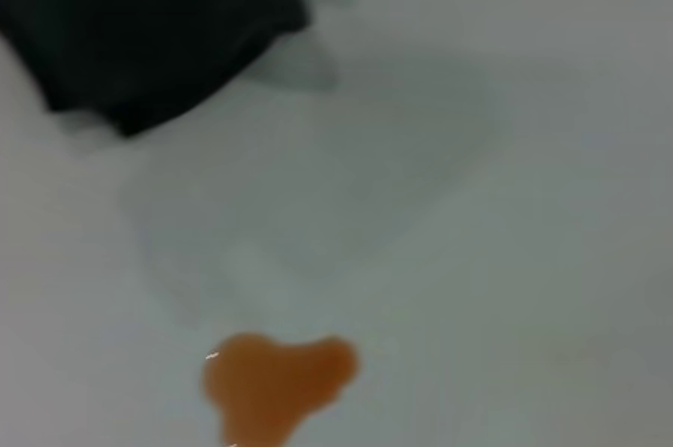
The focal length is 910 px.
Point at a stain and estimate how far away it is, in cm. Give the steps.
Position in the image: (277, 384)
Edges: (205, 393), (340, 393)
Span in the image = 340 − 205 = 135 px
Actual span ≈ 3.9 cm
Depth = focal length × actual span / span in the image = 910 × 3.9 / 135 = 26.3 cm
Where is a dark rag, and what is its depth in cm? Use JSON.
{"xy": [119, 8], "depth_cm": 28.8}
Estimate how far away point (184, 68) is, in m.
0.29
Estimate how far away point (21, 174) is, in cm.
28.5
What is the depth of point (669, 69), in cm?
32.6
